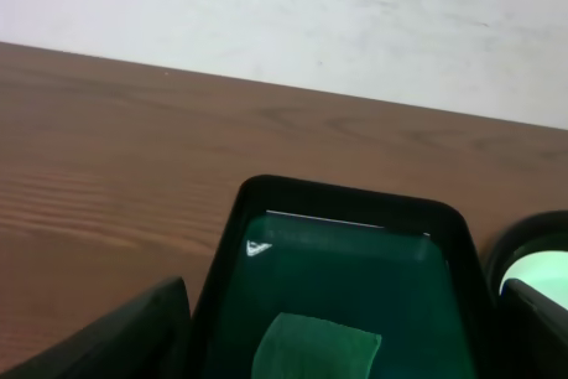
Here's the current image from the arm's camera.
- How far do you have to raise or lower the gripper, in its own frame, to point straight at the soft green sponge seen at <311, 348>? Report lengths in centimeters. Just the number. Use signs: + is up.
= -12.3
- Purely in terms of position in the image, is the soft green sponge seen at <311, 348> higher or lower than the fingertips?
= lower
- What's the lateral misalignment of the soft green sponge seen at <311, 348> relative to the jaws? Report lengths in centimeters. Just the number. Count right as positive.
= -1.8
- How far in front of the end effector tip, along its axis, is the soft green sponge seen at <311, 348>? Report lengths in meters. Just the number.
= 0.084
